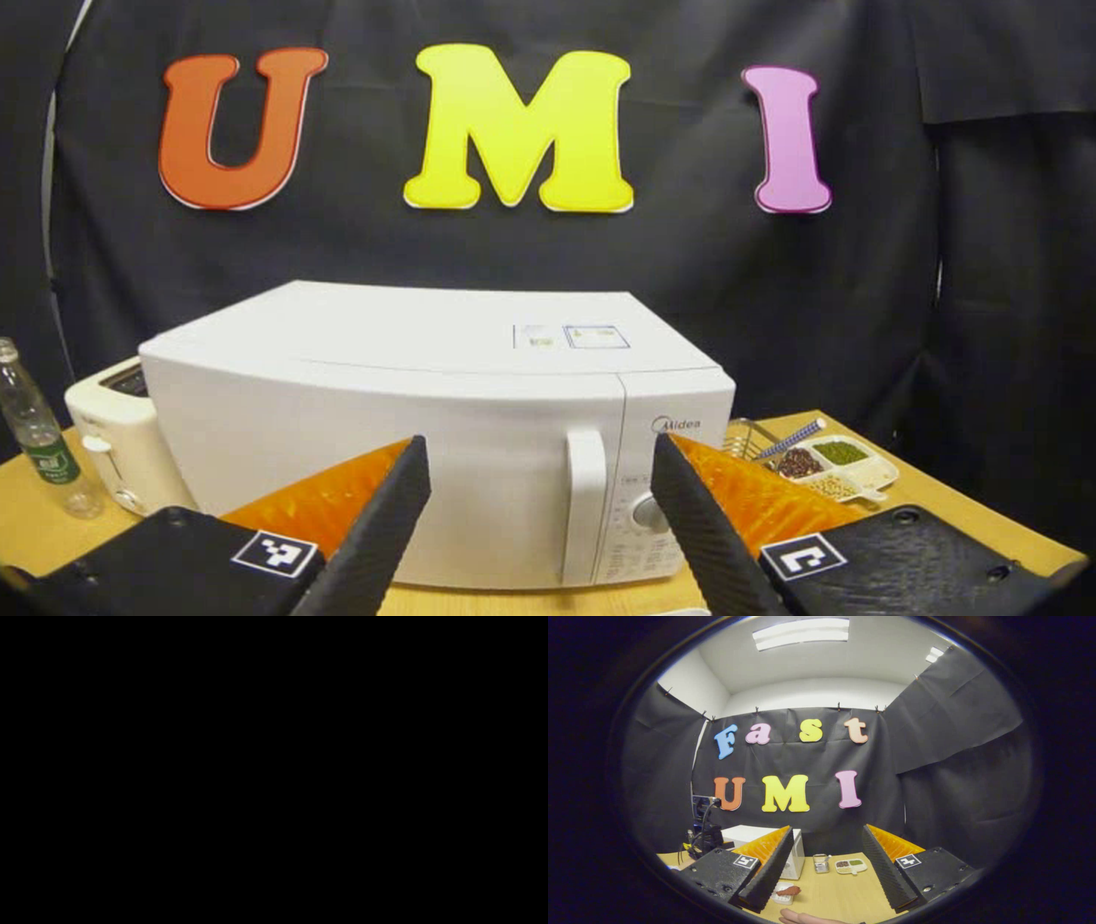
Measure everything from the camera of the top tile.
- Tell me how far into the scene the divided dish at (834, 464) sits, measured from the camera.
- 48 centimeters.
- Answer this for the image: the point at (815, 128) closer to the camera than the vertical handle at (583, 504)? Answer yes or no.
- No.
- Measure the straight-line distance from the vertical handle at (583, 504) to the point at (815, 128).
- 78 centimeters.
